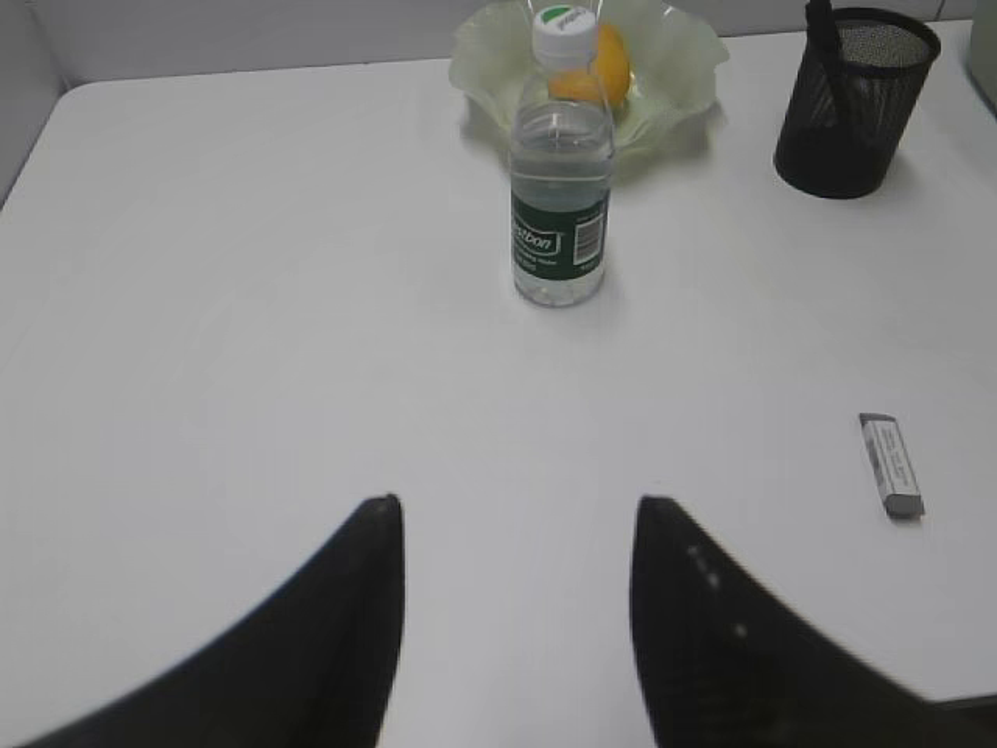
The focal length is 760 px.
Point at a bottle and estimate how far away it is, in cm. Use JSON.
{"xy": [563, 133], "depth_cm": 40.0}
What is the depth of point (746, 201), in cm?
54.7
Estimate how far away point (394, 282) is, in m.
0.499
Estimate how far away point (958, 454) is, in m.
0.406
